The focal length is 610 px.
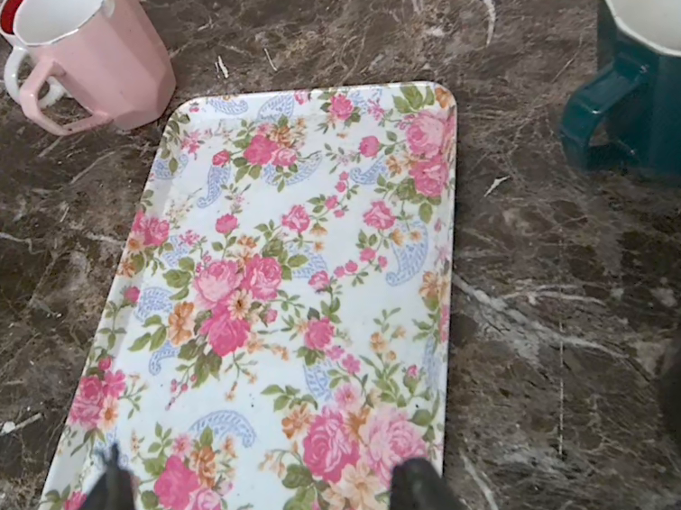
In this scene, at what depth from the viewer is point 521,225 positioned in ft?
1.16

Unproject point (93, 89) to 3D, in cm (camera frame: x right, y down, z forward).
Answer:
(-17.8, -11.1, 40.4)

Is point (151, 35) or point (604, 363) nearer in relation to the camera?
point (604, 363)

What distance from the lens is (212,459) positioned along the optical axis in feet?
1.12

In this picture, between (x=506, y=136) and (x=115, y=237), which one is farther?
(x=115, y=237)

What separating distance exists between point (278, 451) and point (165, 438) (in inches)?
2.68

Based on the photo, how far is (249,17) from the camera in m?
0.49

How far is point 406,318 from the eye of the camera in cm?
34.7

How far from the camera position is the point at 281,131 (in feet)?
1.39

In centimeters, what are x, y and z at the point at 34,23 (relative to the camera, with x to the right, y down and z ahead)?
(-22.3, -15.6, 39.8)

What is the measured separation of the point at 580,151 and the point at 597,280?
82 millimetres

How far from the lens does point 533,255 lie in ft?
1.14

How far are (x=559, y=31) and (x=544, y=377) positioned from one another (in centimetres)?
21.3

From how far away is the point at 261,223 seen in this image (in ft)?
1.29

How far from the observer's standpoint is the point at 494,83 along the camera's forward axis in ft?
1.31

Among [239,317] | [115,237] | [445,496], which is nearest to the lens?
[445,496]

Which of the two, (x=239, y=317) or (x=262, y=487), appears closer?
(x=262, y=487)

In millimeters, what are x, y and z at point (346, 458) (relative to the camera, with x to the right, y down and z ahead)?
(1, 91, 325)

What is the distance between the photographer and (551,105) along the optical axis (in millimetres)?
382

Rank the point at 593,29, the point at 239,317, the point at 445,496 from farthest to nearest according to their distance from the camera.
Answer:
1. the point at 593,29
2. the point at 239,317
3. the point at 445,496

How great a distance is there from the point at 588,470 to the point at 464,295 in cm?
9.1

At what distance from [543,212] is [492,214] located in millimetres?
27

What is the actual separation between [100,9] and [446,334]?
0.28 metres
